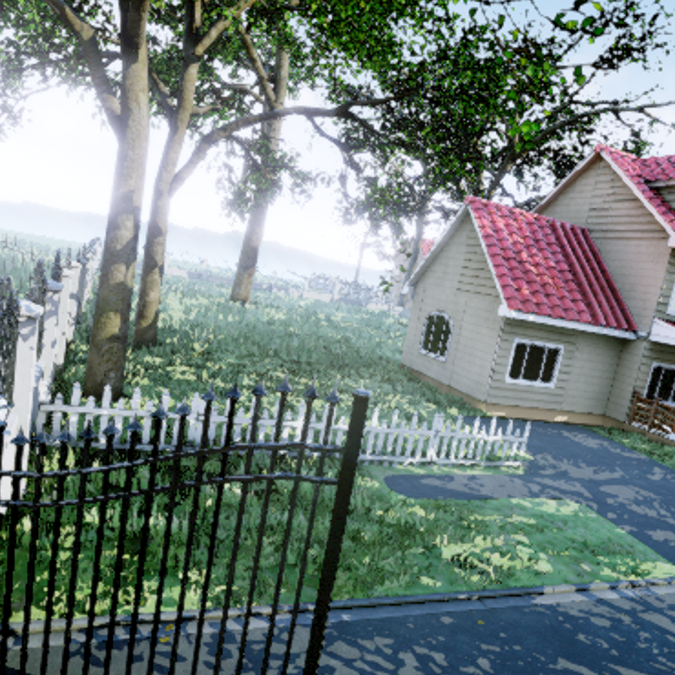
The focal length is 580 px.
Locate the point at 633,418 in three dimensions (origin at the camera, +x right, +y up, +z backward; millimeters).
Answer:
(9759, -2721, -18418)

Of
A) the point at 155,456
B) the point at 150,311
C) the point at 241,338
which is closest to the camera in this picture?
the point at 155,456

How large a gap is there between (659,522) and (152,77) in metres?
17.1

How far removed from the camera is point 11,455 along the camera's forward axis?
739cm

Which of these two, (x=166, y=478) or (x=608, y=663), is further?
(x=166, y=478)

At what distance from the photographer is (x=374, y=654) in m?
5.69

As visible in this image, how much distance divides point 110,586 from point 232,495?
9.57ft

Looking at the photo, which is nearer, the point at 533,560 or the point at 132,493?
the point at 132,493

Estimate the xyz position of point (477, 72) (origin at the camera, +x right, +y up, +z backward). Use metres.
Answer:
(3.57, 6.59, -15.15)

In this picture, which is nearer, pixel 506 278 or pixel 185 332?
pixel 506 278

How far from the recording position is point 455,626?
6.40 metres

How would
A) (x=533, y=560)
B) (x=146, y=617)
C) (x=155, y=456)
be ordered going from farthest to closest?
(x=533, y=560) → (x=146, y=617) → (x=155, y=456)

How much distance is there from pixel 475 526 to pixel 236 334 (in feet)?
52.0

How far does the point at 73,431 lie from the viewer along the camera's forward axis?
9.51 metres

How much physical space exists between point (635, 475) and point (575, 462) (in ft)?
5.06

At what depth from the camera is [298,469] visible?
3928mm

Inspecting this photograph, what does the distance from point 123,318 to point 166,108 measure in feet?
25.7

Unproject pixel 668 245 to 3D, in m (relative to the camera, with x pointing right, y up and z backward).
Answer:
(10.30, 2.78, -17.81)

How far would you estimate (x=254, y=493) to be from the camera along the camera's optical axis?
939 centimetres

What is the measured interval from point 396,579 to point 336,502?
4.04m

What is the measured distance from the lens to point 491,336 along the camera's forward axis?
17834 mm

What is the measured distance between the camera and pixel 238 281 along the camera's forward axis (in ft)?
116

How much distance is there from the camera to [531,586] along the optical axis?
7.62 meters
